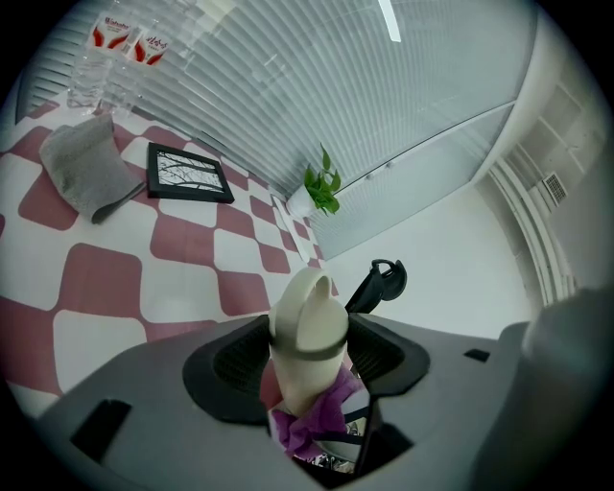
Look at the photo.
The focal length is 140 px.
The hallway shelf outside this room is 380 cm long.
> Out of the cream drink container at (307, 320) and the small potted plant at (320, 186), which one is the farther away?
small potted plant
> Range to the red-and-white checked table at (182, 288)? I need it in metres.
0.130
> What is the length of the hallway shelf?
The hallway shelf is 380 cm long.
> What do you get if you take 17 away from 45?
28
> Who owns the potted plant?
The photo can't tell me that.
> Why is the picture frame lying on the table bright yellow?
It isn't yellow; the frame is black.
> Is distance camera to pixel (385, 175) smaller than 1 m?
yes
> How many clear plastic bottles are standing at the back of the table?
There are two clear plastic bottles.
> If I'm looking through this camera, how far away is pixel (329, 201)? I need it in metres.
0.472
